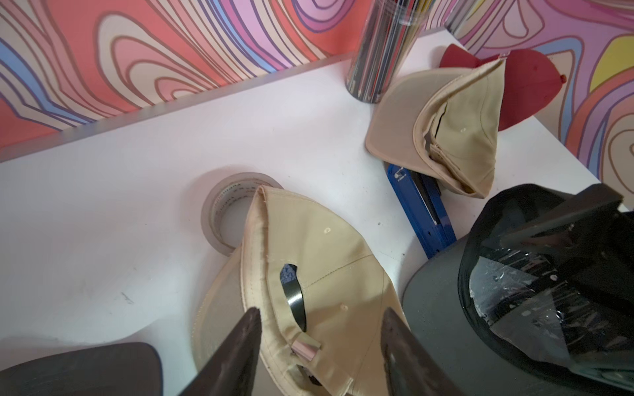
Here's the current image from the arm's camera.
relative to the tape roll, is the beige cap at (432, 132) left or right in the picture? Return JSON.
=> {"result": "right"}
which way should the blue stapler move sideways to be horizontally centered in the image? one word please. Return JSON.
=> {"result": "left"}
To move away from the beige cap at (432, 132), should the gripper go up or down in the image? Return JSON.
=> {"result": "down"}
